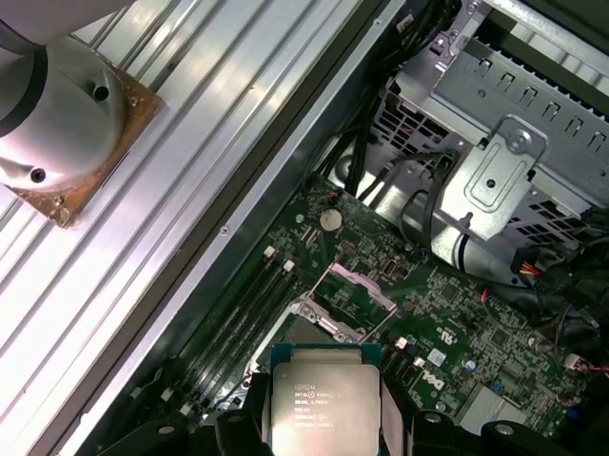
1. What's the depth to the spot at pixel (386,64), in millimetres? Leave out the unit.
274
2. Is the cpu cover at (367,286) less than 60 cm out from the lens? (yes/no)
Yes.
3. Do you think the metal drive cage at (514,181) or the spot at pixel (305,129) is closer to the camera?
spot at pixel (305,129)
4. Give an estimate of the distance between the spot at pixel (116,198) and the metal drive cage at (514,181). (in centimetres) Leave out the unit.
34.5
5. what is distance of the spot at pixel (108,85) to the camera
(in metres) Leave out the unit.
0.343
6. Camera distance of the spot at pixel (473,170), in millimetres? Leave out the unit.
260
